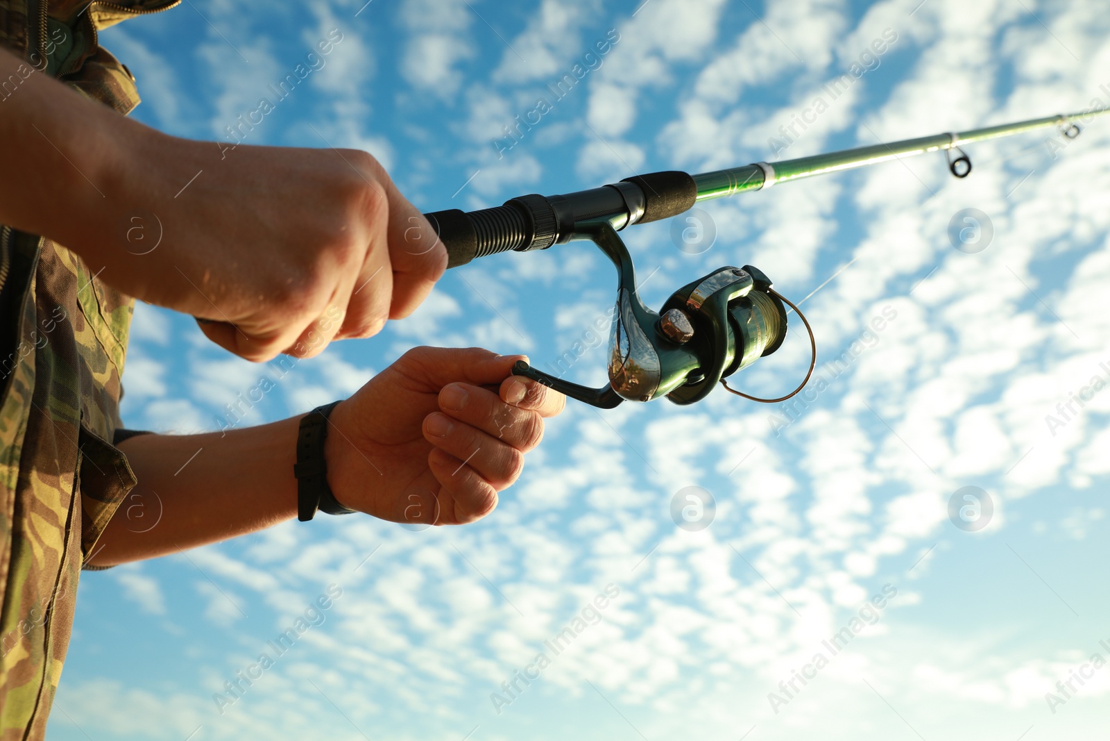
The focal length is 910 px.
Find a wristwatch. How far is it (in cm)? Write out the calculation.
Location: (314, 467)
Edges: (313, 409), (314, 516)
Size in pixels = √((314 − 313)² + (516 − 409)²) = 107 px
True size ≈ 6.0 cm
Distance = focal length × true size ÷ size in pixels = 910 × 6.0 ÷ 107 = 51.0 cm
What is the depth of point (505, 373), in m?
0.439
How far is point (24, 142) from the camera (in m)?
0.239
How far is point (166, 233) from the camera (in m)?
0.244
